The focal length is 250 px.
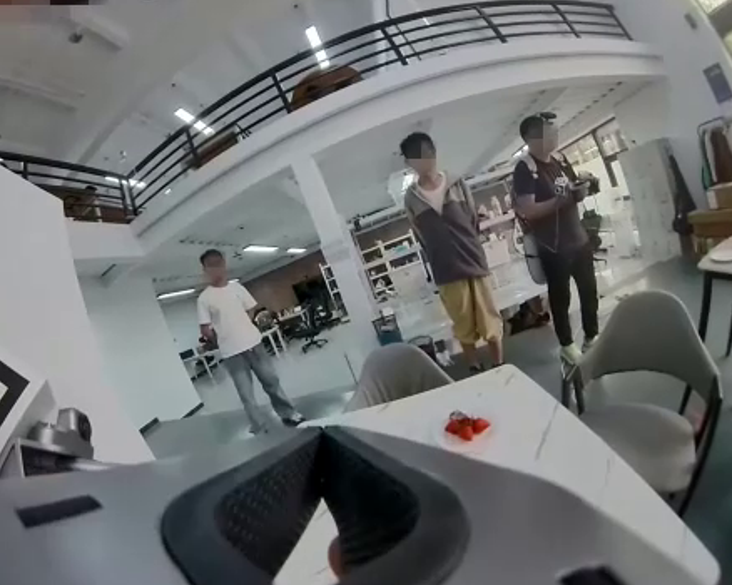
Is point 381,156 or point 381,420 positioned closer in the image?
point 381,420

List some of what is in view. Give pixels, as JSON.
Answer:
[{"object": "table", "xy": [552, 457]}]

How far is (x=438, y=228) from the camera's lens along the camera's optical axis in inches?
62.97

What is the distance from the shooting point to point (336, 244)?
91.54 inches

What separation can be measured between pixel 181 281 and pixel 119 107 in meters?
3.522

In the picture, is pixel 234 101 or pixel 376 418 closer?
pixel 376 418

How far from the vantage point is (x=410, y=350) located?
102.4 cm

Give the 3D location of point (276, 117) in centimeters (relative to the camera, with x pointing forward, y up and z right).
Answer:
(247.3, 205.6, -96.6)

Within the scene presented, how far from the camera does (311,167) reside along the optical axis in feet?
7.308

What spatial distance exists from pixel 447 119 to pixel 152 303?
17.942 feet

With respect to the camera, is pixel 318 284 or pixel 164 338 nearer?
pixel 164 338

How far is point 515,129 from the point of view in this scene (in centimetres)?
332.8

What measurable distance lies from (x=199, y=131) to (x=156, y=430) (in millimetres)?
4361

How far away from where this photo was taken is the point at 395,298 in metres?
2.504

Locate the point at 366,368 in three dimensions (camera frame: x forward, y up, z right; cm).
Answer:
(107.2, -33.1, 0.9)

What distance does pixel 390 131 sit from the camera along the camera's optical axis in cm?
228.6

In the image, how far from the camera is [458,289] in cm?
168.2

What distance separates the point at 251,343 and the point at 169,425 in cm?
274.4
